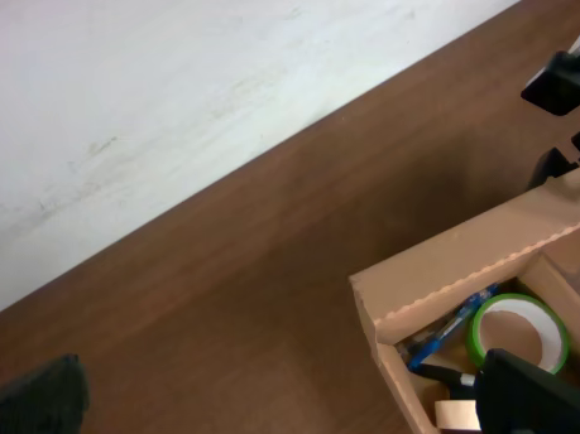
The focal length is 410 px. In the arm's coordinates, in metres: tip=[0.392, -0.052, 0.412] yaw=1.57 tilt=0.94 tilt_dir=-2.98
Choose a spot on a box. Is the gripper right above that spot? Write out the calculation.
Box: pixel (531, 239)
Going straight down, the gripper lands at: (360, 420)
Offset right in the image ≈ 0.152 m
Offset up in the image ≈ 0.127 m
Image right, in the arm's axes = (cos(yaw), sin(yaw)) = (cos(1.57), sin(1.57)) = (0.001, 1.000)
Image up, in the arm's axes = (-sin(yaw), cos(yaw)) = (-1.000, 0.001)
Move = offset right × image right + offset up × image up = 0.152 × (0.001, 1.000) + 0.127 × (-1.000, 0.001) = (-0.127, 0.152) m
New position = tip + move = (0.392, -0.052) + (-0.127, 0.152) = (0.265, 0.100) m
Distance to move = √((-0.127)² + 0.152²) = 0.198 m
Lined up (within 0.02 m)? 0.198 ≥ 0.02, so no
